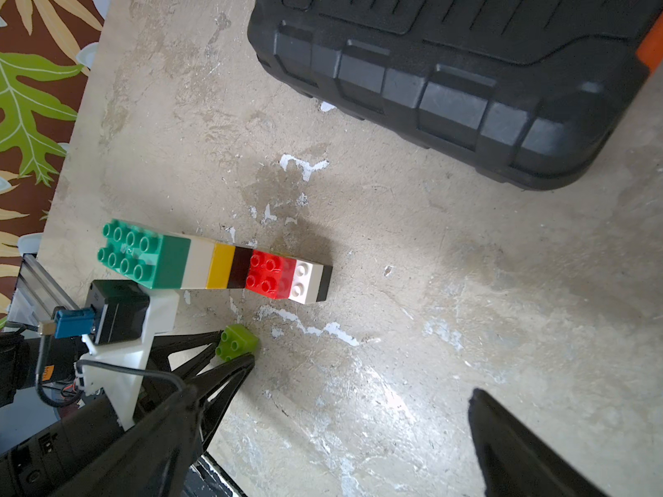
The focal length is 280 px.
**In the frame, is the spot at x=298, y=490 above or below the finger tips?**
In the frame, the spot at x=298, y=490 is below the finger tips.

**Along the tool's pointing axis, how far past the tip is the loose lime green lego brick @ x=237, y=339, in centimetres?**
15.2 centimetres forward.

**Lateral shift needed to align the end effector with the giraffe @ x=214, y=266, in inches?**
About 3.3 inches to the left.

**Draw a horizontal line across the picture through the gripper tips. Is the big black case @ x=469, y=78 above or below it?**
In the picture, the big black case @ x=469, y=78 is above the gripper tips.

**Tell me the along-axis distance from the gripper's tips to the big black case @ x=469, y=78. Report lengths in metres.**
0.114 metres more.

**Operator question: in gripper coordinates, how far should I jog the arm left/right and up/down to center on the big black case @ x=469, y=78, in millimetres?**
Aligning the claw with the big black case @ x=469, y=78 in gripper coordinates takes 76 millimetres to the right and 97 millimetres up.

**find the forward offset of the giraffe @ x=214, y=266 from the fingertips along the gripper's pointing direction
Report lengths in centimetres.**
It's 11.2 centimetres.

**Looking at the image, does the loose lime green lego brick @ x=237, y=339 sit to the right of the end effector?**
No.

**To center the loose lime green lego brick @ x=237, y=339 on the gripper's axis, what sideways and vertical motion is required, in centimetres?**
Go 9.3 centimetres to the left and 11.8 centimetres down.

